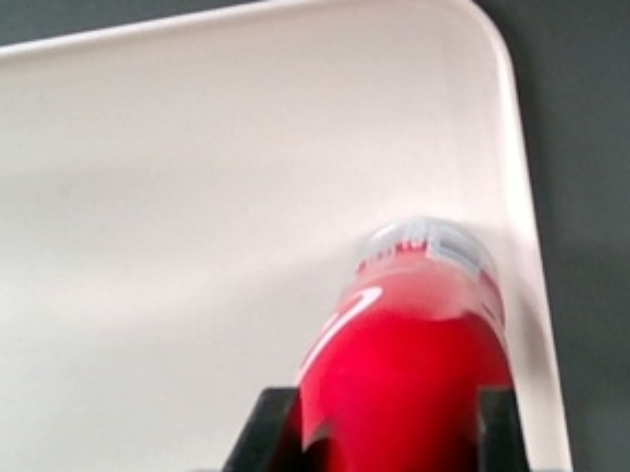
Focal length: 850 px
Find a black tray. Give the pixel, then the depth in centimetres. The camera can't see the black tray from here.
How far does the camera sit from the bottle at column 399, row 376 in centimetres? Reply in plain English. Depth: 15.0 cm.
